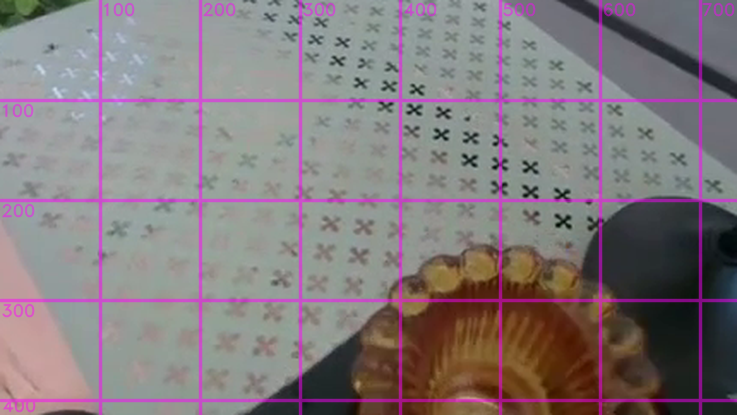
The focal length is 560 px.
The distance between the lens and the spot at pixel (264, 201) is 7.7 inches.
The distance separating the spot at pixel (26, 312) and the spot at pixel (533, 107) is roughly 11.5 inches.
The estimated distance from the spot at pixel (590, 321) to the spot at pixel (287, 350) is 4.2 inches.
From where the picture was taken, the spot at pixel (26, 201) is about 7.8 inches away.
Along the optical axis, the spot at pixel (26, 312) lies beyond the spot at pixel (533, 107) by 4.2 inches.
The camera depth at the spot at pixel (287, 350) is 6.4 inches.
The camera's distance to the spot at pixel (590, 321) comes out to 3.0 inches.
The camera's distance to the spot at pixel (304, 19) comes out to 9.9 inches.
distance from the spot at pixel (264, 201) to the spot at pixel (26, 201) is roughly 3.1 inches
